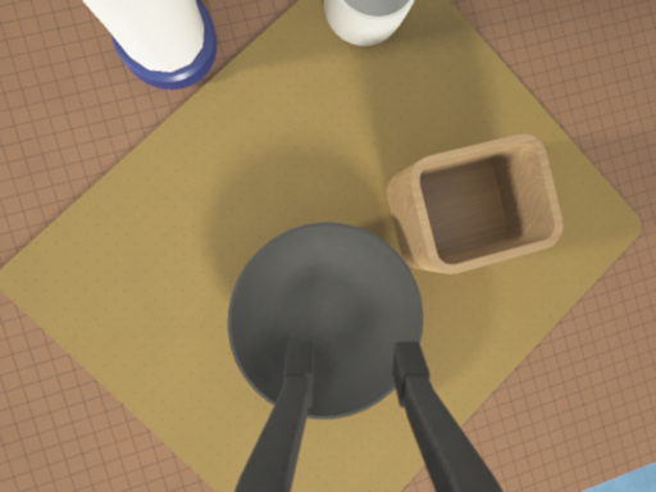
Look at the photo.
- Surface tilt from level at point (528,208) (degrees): 90
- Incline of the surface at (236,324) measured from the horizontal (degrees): 55
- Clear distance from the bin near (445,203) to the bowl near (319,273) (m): 0.009
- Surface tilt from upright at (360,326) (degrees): 88
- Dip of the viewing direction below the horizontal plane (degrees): 83
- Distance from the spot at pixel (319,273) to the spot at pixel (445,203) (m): 0.146
